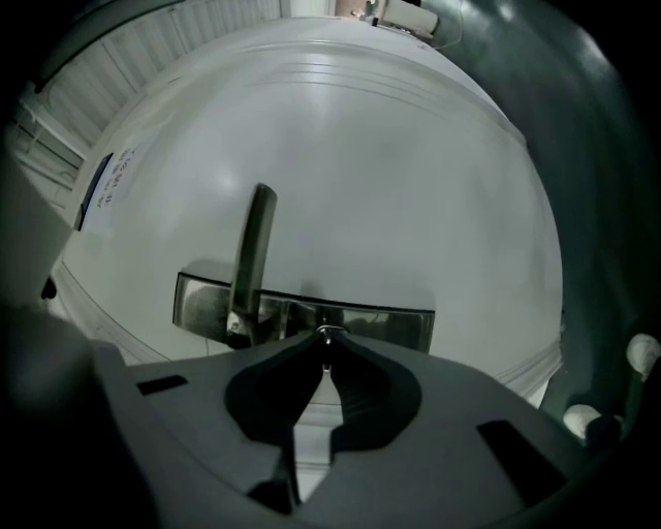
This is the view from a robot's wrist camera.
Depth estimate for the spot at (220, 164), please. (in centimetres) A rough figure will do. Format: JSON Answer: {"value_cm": 19}
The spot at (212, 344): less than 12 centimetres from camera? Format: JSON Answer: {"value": false}
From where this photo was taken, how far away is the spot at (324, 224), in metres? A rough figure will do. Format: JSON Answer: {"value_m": 0.18}
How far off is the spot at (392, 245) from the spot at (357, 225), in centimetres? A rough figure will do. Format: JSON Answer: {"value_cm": 5}
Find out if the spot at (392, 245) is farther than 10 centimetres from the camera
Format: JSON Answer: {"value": true}
